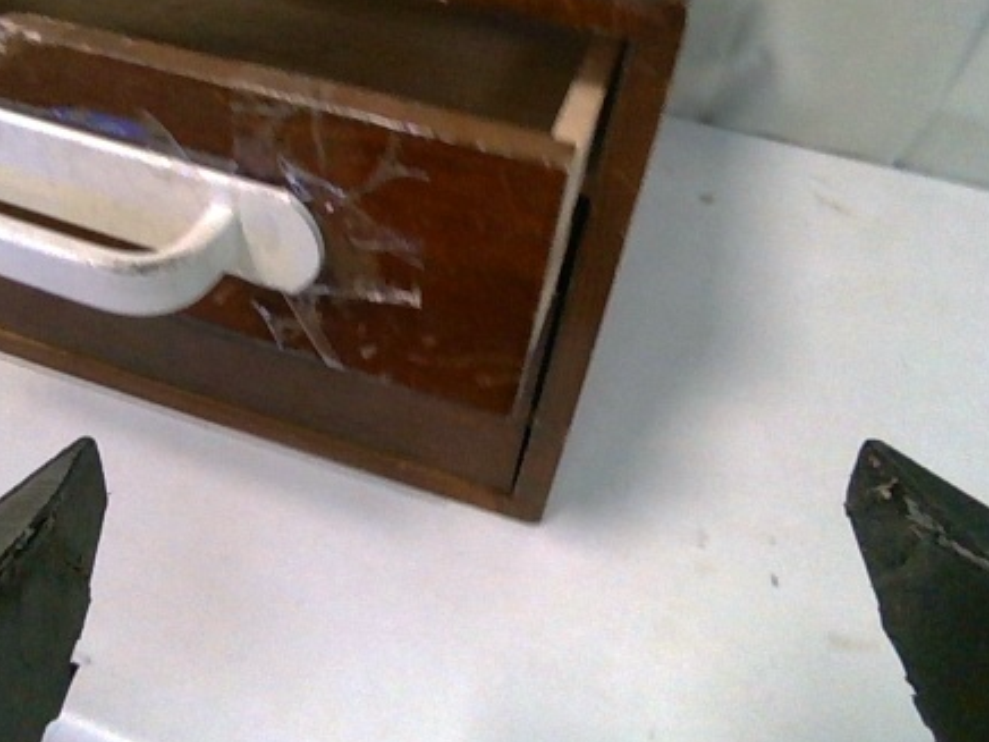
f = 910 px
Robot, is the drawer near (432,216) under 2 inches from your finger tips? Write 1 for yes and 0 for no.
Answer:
0
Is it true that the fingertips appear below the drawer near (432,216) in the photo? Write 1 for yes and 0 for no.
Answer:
1
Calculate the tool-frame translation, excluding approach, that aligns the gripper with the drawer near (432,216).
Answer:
0.1 inches to the right and 0.9 inches down
